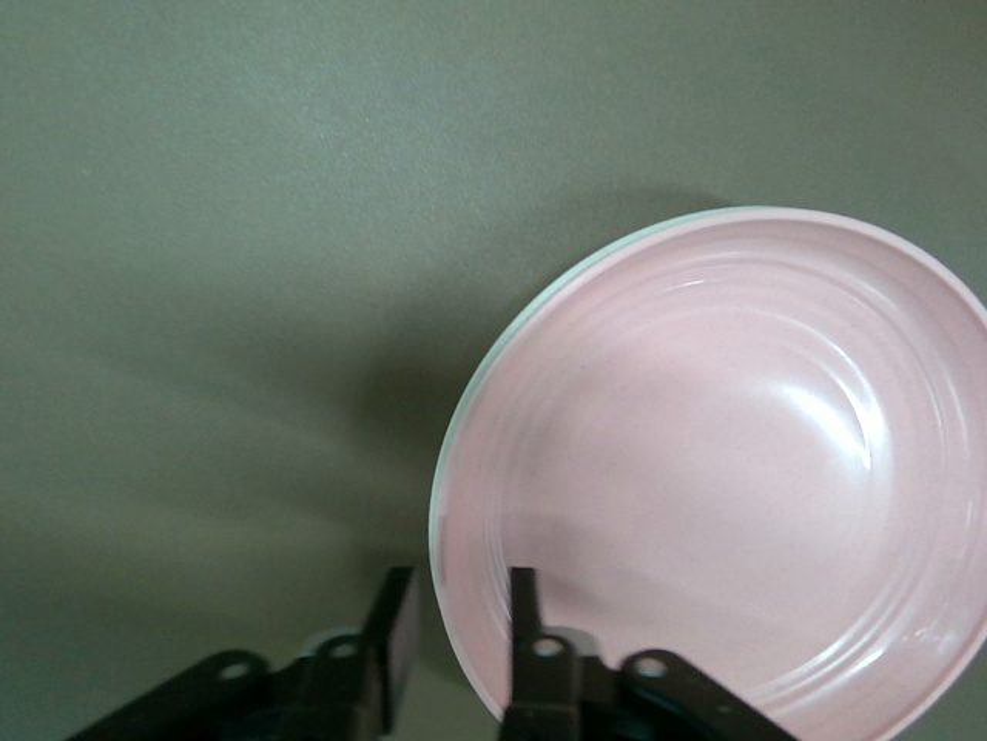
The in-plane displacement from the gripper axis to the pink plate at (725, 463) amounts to 9 cm right and 3 cm up.
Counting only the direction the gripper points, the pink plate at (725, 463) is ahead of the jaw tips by 5 cm.
